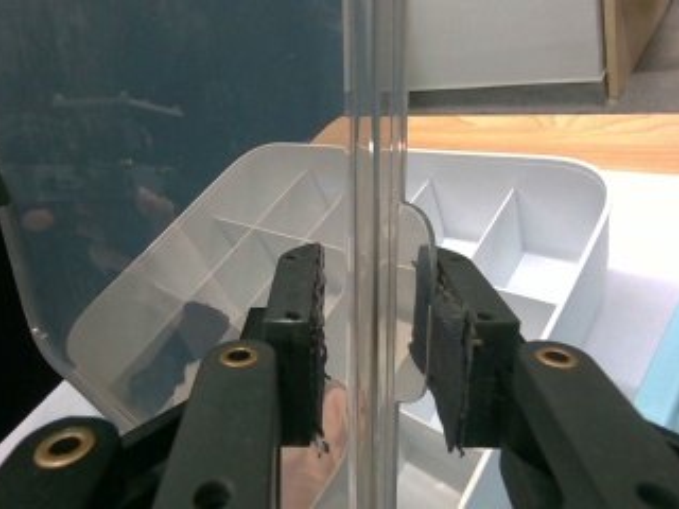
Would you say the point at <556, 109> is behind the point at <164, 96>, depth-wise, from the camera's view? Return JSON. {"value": true}
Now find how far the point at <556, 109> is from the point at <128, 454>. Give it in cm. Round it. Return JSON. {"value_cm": 154}
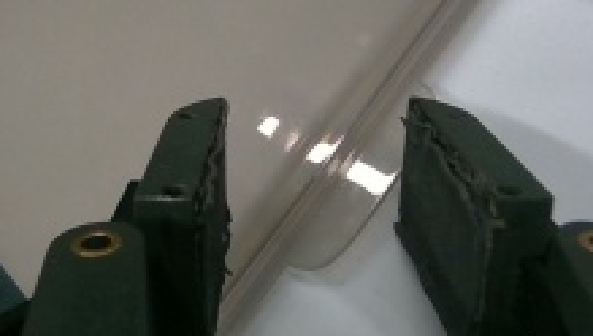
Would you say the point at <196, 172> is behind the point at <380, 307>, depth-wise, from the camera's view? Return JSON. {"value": false}
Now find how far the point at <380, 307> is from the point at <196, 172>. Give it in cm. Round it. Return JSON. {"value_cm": 5}
